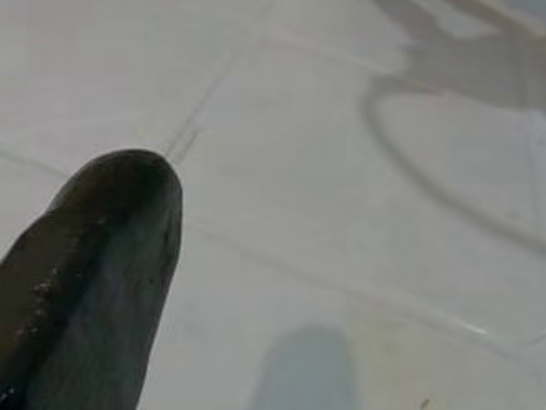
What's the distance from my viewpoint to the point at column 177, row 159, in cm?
19.8
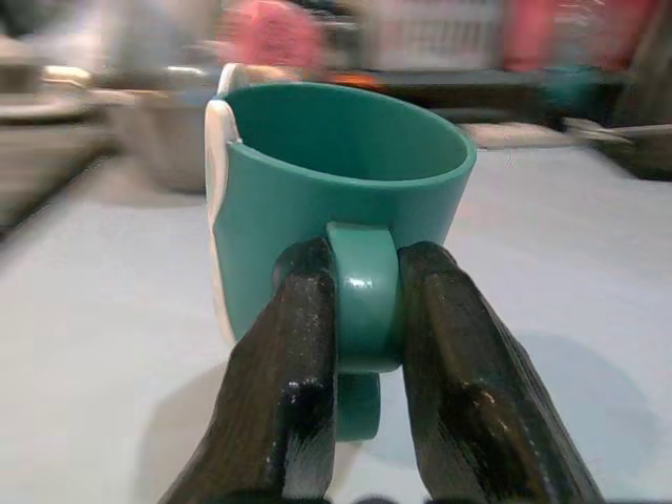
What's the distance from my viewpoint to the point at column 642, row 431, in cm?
19.2
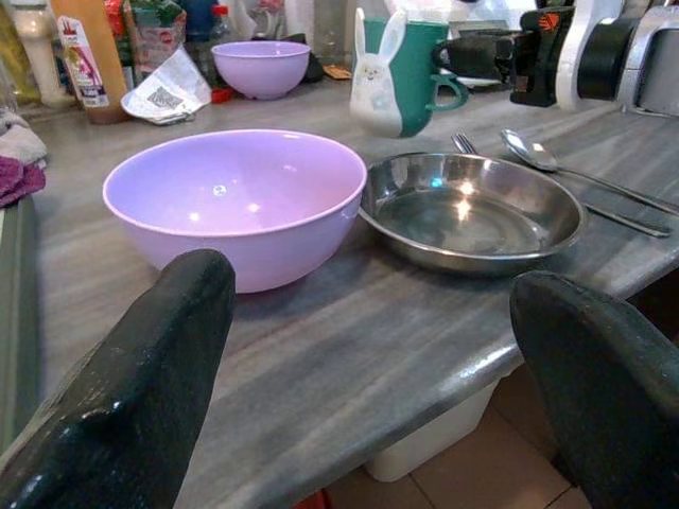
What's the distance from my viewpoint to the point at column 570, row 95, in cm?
27.3
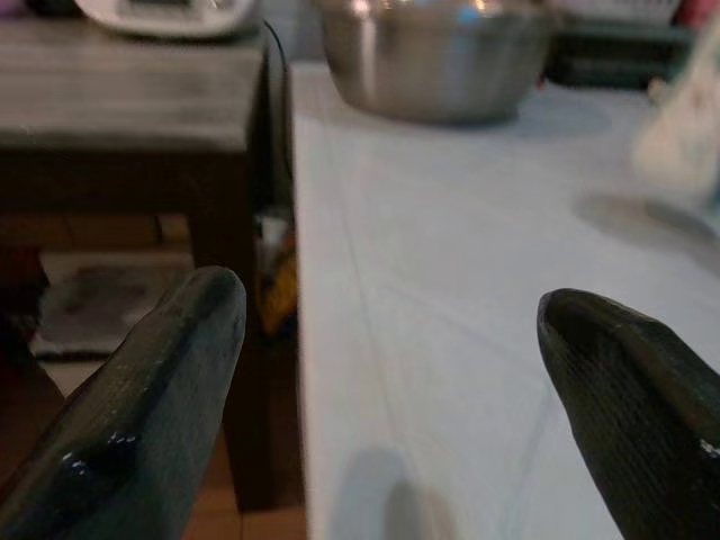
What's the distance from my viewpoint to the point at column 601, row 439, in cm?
7.7
